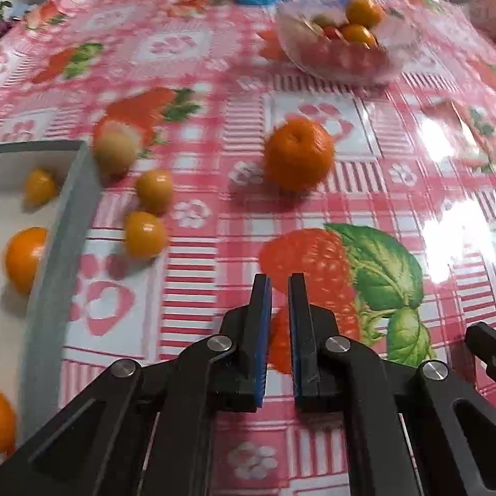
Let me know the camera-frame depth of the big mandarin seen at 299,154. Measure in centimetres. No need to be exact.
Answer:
~16 centimetres
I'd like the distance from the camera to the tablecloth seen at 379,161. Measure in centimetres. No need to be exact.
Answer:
~20 centimetres
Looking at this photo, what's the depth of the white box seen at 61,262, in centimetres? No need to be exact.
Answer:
~12 centimetres
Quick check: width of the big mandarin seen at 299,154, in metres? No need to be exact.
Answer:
~0.04 metres
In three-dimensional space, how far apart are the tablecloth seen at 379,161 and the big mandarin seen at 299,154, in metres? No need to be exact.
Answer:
~0.07 metres
